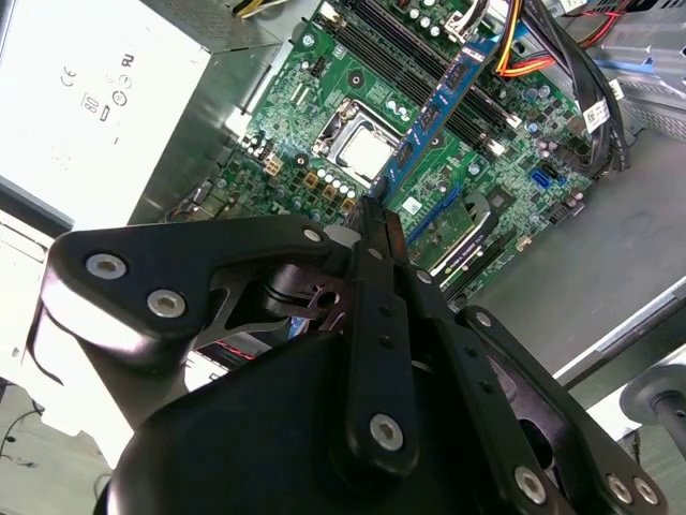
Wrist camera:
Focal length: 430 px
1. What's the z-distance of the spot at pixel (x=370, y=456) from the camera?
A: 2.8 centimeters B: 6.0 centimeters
B
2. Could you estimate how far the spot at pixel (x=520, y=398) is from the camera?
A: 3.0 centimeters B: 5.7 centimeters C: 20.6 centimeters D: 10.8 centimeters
D
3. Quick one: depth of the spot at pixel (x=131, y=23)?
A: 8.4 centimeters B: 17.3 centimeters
B
